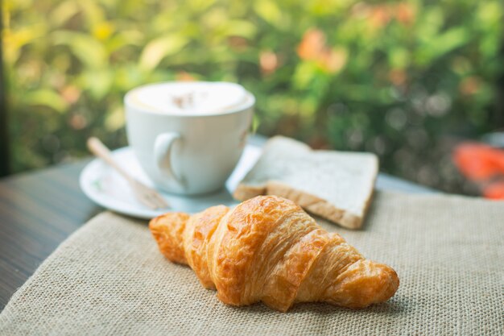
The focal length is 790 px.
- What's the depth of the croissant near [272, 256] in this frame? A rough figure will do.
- 47 centimeters
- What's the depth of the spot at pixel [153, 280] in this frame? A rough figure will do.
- 50 centimeters
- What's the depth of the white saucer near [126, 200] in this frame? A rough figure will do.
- 60 centimeters
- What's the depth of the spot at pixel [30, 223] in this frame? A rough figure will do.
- 59 centimeters
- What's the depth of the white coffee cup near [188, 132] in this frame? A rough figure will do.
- 58 centimeters
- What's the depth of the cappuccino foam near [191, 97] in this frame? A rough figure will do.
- 61 centimeters
